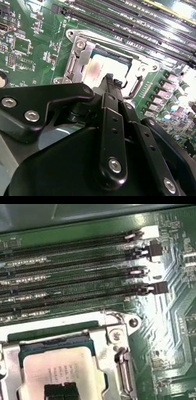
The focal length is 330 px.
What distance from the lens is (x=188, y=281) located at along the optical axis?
0.668ft

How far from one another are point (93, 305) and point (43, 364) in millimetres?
44

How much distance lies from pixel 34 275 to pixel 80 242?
33 mm

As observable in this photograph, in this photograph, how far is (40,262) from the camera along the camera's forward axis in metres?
0.183

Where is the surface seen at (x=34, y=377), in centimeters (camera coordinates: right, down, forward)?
(-3.6, 4.2, 18.1)

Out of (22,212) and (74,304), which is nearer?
(22,212)

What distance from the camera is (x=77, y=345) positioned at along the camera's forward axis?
0.185m

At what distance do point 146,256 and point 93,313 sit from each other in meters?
0.044

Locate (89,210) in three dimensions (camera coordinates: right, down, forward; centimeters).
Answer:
(-0.4, -4.7, 16.6)

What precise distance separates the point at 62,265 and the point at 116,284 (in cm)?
3.3

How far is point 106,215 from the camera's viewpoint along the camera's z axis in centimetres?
18.0

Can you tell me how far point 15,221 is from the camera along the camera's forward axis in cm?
15.5

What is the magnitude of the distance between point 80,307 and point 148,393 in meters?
0.065

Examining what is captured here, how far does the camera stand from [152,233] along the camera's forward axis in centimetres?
18.0

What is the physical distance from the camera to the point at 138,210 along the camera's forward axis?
0.184m

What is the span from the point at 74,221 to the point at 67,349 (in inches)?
2.81

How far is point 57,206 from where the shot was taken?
13.9 cm

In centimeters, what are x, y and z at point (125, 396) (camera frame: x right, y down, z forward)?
(1.5, 5.4, 19.7)

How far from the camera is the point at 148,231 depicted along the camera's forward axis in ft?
0.588

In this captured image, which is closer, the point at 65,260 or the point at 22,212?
the point at 22,212

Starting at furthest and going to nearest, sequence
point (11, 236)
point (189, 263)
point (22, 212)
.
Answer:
1. point (189, 263)
2. point (11, 236)
3. point (22, 212)

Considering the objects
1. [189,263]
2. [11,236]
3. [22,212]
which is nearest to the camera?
[22,212]
